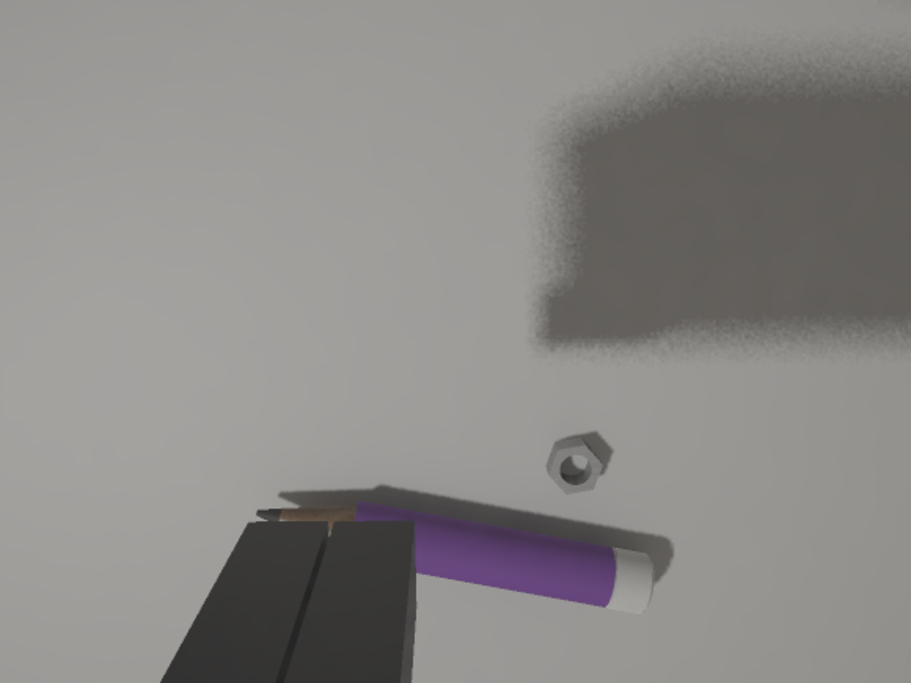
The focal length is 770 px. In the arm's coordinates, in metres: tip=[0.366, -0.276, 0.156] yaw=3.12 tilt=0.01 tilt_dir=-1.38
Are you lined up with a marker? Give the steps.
Marker: pixel (506, 556)
Spot straight below the gripper: (381, 400)
Offset right in the picture ≈ 0.033 m
Offset up in the picture ≈ -0.038 m
Picture right, in the arm's axes = (cos(yaw), sin(yaw)) = (cos(3.12), sin(3.12)) = (-1.000, 0.022)
Picture up, in the arm's axes = (-sin(yaw), cos(yaw)) = (-0.022, -1.000)
Move = offset right × picture right + offset up × picture up = 0.033 × (-1.000, 0.022) + (-0.038) × (-0.022, -1.000) = (-0.032, 0.039) m
Goal = tip + move = (0.366, -0.276) + (-0.032, 0.039) = (0.334, -0.237) m
Length of the move = √((-0.032)² + 0.039²) = 0.050 m
Lined up (within 0.02 m)? 0.050 ≥ 0.02, so no
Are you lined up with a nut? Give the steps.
Nut: pixel (580, 479)
Spot straight below the gripper: (381, 400)
Offset right in the picture ≈ 0.053 m
Offset up in the picture ≈ -0.022 m
Picture right, in the arm's axes = (cos(yaw), sin(yaw)) = (cos(3.12), sin(3.12)) = (-1.000, 0.022)
Picture up, in the arm's axes = (-sin(yaw), cos(yaw)) = (-0.022, -1.000)
Move = offset right × picture right + offset up × picture up = 0.053 × (-1.000, 0.022) + (-0.022) × (-0.022, -1.000) = (-0.053, 0.023) m
Goal = tip + move = (0.366, -0.276) + (-0.053, 0.023) = (0.313, -0.253) m
Length of the move = √((-0.053)² + 0.023²) = 0.058 m
Lined up (within 0.02 m)? 0.058 ≥ 0.02, so no
